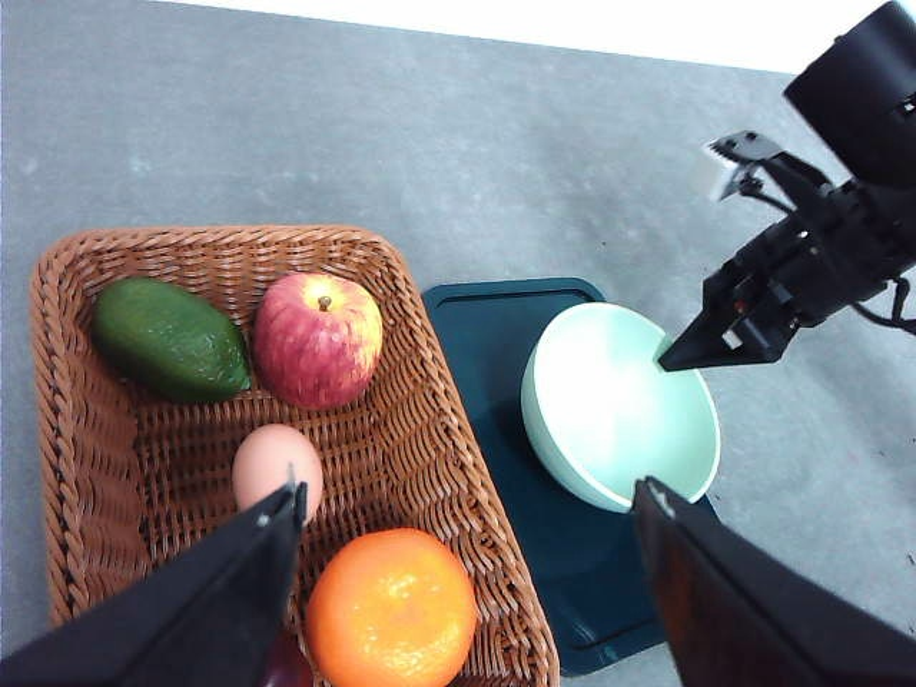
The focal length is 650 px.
Let's figure out how wide the red-yellow apple @ <319, 321> is. approximately 67 mm
Let me know the depth of the green fruit. approximately 327 mm
How far apart are the red-yellow apple @ <319, 321> and the tray @ <580, 547> in real space, point to point? approximately 215 mm
Teleop here, how wide is the green fruit so I can set the jaws? approximately 53 mm
